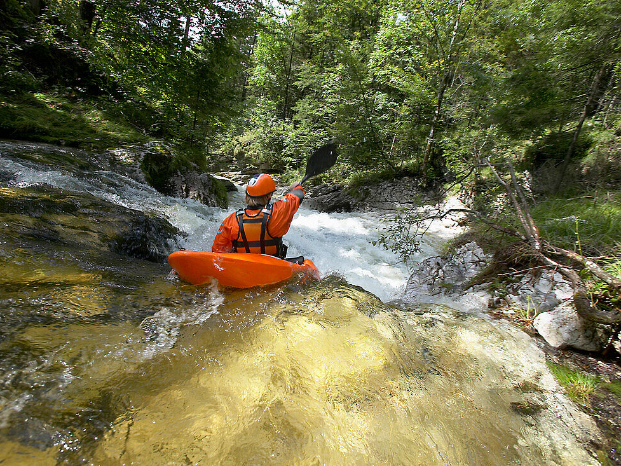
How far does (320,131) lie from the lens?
41.7ft

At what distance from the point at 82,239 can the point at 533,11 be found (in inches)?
278

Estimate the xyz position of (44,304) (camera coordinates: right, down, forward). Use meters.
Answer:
(-1.32, 0.35, 1.33)

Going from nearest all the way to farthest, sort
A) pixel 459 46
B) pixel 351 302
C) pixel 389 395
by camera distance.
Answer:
pixel 389 395 < pixel 351 302 < pixel 459 46

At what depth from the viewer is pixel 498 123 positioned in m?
5.16

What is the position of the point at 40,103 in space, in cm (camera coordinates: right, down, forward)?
(-521, -250, 520)

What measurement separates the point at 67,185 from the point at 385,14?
9.62 m

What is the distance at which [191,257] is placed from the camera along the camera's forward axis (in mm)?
2195

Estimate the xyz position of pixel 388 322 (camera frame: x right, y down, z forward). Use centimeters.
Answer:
(51, 59, 193)

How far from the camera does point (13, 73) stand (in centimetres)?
494

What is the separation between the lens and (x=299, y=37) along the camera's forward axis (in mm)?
14531

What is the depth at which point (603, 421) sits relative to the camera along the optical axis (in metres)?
1.47

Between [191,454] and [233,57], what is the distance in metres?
7.86

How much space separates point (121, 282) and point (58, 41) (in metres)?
7.60

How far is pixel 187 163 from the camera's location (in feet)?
18.9

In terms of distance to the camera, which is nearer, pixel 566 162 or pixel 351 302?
pixel 351 302

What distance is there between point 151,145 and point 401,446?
239 inches

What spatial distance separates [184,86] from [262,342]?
21.5ft

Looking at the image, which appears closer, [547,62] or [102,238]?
[102,238]

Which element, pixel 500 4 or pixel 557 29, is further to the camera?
pixel 500 4

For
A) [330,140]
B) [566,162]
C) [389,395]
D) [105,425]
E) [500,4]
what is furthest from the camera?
[330,140]

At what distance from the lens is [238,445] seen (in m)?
0.99

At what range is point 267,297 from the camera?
2152 millimetres
